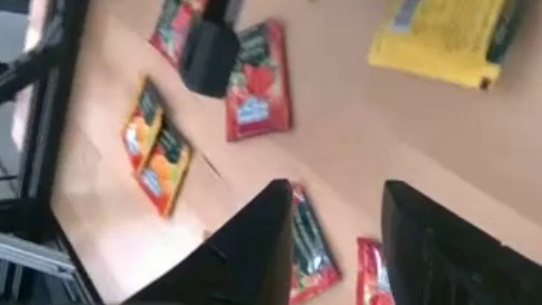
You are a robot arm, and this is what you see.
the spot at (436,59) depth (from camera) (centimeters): 23
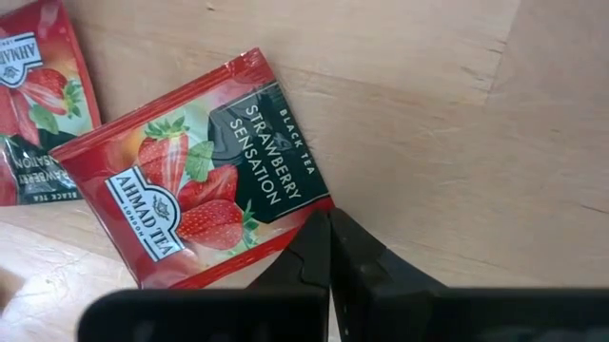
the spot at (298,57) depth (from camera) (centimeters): 9
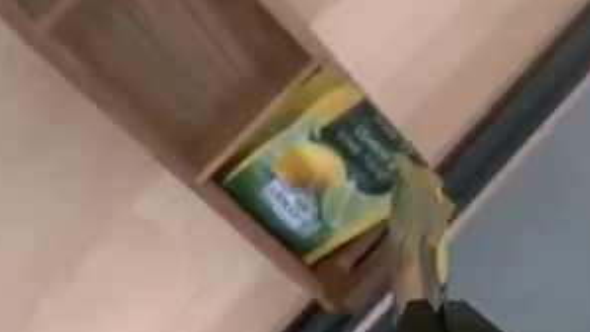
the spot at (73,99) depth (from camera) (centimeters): 29
